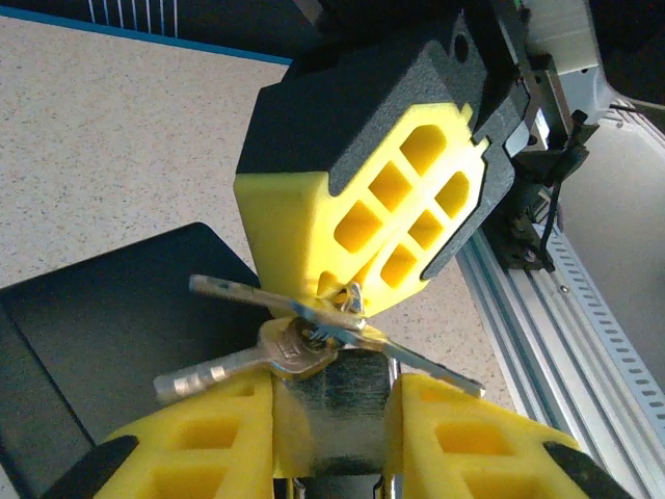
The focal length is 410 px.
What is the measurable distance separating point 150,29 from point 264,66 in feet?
0.585

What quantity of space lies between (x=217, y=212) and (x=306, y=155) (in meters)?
0.327

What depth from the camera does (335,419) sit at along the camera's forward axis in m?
0.084

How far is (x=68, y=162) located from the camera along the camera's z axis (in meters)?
0.388

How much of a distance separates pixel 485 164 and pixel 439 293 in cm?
30.6

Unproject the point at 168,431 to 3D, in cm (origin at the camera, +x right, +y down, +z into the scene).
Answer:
(-2.7, 3.0, 6.6)

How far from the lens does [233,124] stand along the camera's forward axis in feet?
1.613

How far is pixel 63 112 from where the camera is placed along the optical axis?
430 mm

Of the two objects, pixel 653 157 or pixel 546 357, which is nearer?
pixel 546 357

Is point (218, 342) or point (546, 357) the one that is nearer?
point (218, 342)

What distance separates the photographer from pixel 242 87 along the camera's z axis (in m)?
0.546

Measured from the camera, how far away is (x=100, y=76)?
1.595 ft

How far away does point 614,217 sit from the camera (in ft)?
1.879

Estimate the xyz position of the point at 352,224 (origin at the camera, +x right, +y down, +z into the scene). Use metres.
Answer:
(0.005, -0.006, 0.096)

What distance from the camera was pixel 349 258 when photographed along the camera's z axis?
3.65 inches

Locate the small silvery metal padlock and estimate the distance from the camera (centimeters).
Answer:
(341, 387), 8.6 centimeters

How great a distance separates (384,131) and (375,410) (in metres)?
0.058

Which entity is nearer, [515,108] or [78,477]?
[78,477]
